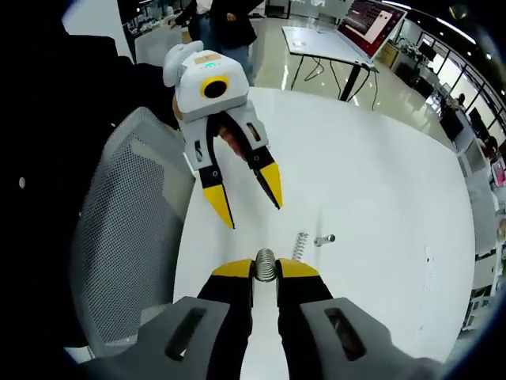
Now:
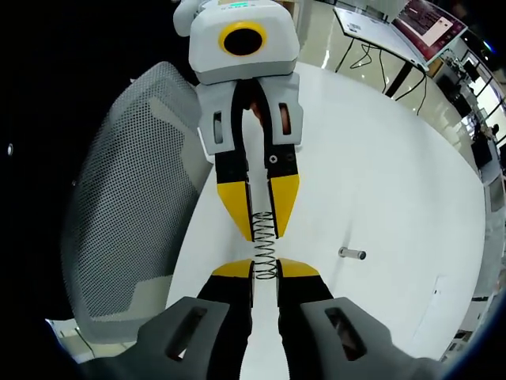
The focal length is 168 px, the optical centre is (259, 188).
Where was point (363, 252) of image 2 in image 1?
[331, 235]
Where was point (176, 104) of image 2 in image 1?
[155, 141]
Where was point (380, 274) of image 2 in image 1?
[360, 254]
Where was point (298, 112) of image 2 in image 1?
moved
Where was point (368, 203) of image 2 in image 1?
[331, 196]
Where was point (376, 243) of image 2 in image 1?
[348, 228]
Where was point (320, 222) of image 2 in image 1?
[290, 220]
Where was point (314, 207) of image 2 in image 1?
[282, 209]
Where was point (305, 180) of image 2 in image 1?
hidden
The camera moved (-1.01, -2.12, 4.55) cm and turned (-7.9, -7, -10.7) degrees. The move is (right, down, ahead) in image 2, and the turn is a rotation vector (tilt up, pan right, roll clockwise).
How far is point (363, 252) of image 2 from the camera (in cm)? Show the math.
Match in image 1: (331, 235)
Lens distortion: too large to triangulate
Depth by eye ≈ 16.4 cm
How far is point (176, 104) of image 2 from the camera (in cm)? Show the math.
Match in image 1: (155, 141)
Lens distortion: too large to triangulate
Depth by eye ≈ 19.4 cm
